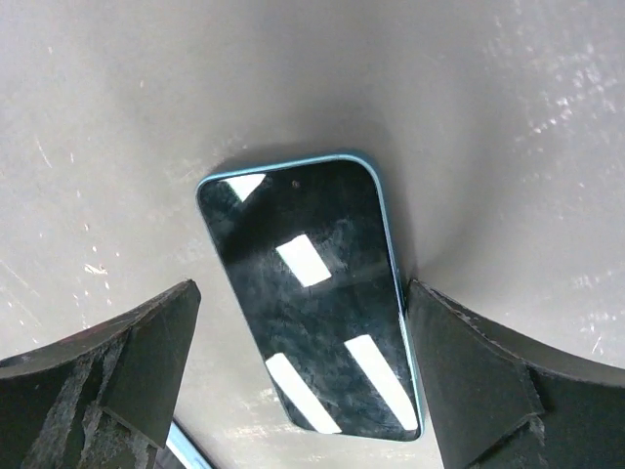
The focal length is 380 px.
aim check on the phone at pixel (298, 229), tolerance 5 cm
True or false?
True.
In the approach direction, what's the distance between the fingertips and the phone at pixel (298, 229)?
1.1 cm.
